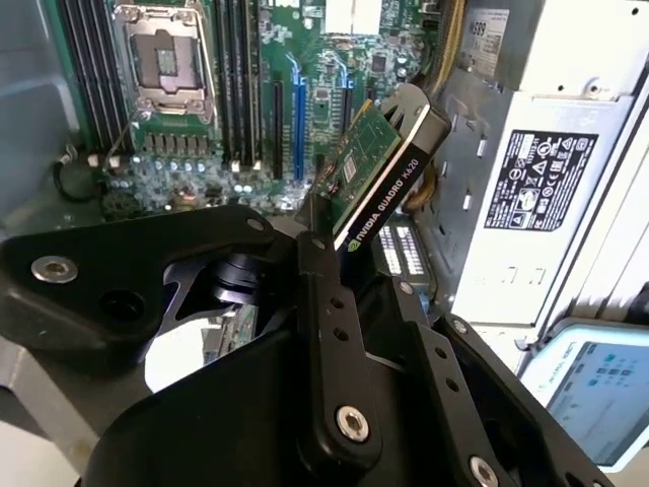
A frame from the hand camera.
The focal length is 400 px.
In terms of depth, which comes first from the camera: the spot at (29, 384) or the gpu at (380, 163)? spot at (29, 384)
Quick one: depth of the spot at (325, 416), in mm? Leave out the unit. 62
Quick one: the spot at (543, 205) or the spot at (279, 148), which is farther out from the camera? spot at (279, 148)
